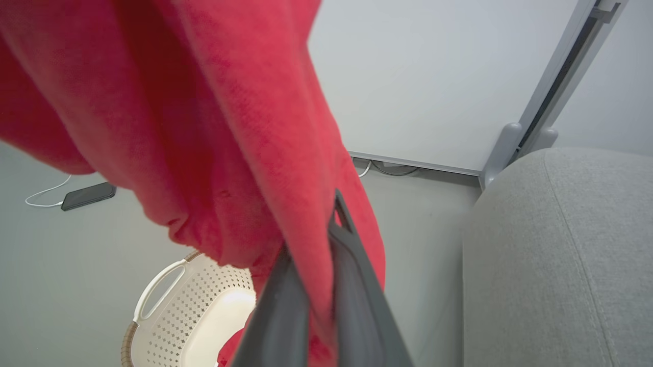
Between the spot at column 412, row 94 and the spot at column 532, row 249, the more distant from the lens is the spot at column 412, row 94.
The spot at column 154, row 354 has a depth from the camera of 0.391 meters.
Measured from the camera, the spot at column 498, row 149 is 0.647 meters away.
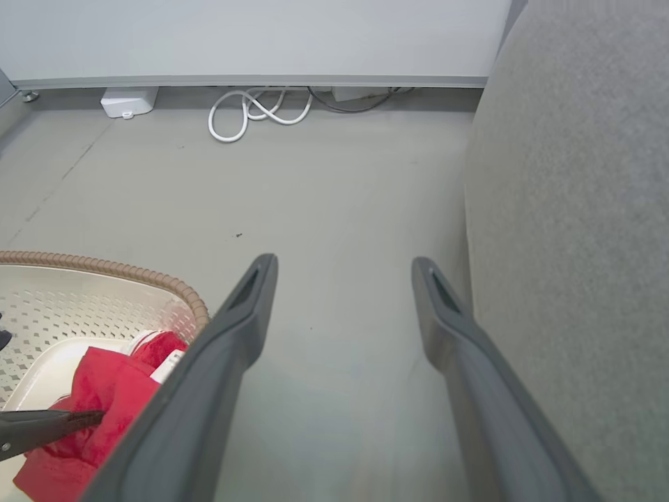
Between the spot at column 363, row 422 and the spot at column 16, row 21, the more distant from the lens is the spot at column 16, row 21.
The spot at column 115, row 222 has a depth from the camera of 0.533 meters.
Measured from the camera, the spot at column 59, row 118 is 0.710 meters away.
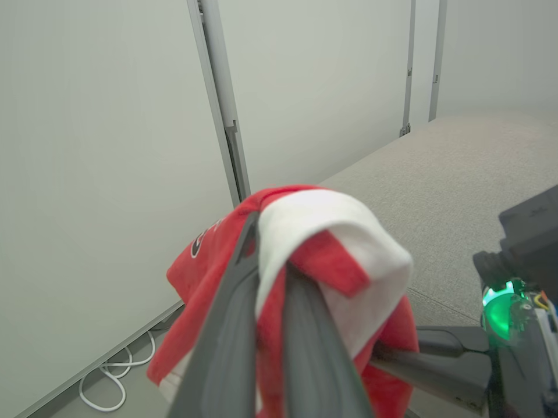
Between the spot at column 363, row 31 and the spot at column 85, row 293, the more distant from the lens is the spot at column 363, row 31.
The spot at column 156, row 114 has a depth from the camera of 0.610 meters.
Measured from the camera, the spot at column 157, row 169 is 0.649 meters away.
